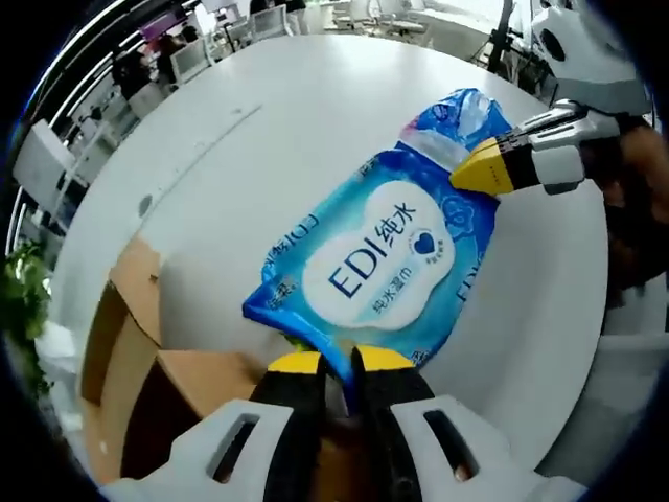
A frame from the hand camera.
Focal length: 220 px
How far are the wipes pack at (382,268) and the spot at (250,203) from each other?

144 millimeters

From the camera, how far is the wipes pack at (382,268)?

132 millimeters

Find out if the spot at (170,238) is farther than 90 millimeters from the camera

Yes

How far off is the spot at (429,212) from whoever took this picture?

143 millimeters

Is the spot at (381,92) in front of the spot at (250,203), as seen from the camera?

No

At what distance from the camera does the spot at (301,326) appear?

120 millimeters

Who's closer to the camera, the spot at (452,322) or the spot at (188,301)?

The spot at (452,322)

